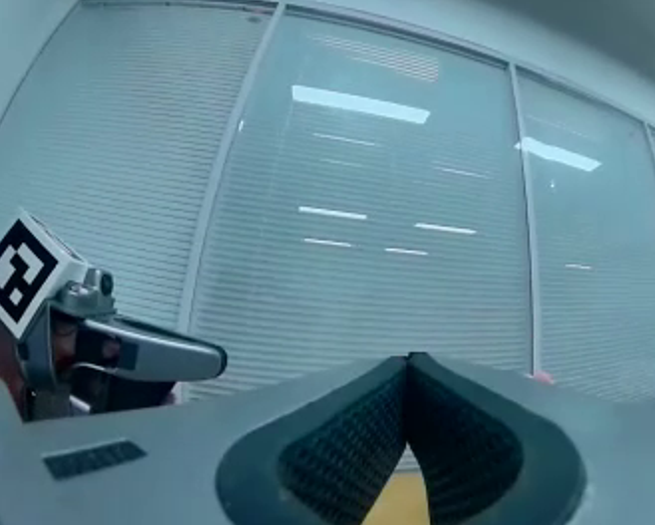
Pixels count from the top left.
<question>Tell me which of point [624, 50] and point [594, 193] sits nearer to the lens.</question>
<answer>The nearer one is point [594, 193].</answer>
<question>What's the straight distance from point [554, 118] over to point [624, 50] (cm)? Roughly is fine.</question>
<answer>About 139 centimeters.</answer>
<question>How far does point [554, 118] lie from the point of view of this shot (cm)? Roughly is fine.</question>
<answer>Roughly 102 centimeters from the viewpoint.</answer>
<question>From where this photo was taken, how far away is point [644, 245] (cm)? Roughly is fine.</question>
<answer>Close to 94 centimeters.</answer>
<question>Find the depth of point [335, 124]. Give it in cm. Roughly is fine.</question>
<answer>It's 97 centimeters away.</answer>
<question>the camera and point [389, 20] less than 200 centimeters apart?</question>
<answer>yes</answer>
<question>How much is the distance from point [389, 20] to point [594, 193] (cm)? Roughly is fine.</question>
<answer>Around 123 centimeters, point to point.</answer>
